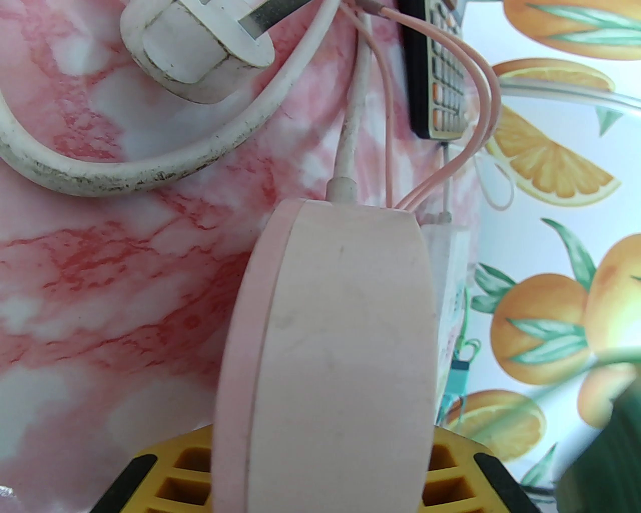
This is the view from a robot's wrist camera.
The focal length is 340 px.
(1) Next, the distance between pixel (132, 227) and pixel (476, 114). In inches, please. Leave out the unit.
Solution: 21.3
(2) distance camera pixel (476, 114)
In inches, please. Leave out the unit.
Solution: 18.0
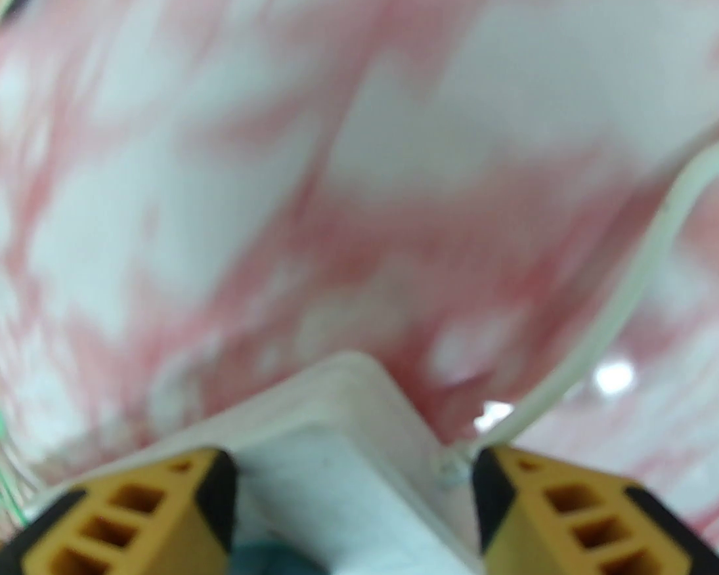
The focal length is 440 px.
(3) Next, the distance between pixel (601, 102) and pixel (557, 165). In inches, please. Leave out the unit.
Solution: 0.7
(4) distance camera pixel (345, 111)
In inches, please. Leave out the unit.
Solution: 3.7
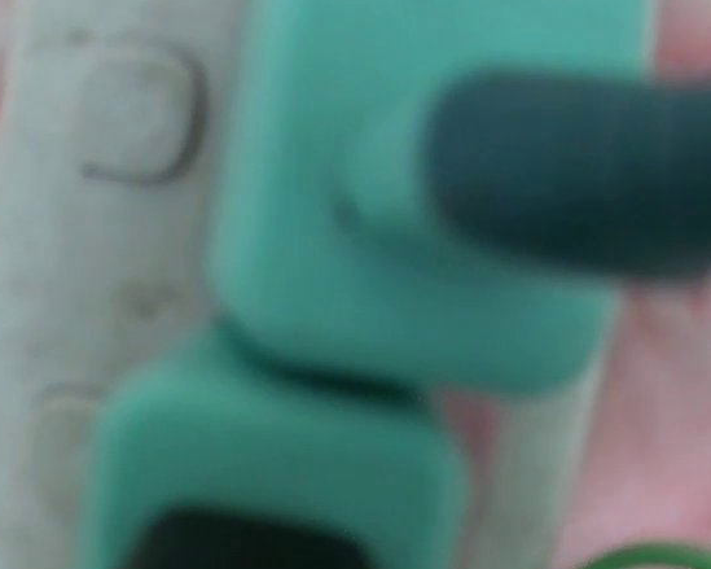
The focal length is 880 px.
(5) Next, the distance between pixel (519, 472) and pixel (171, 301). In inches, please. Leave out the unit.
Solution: 1.8
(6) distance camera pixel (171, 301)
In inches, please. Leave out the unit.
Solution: 3.7
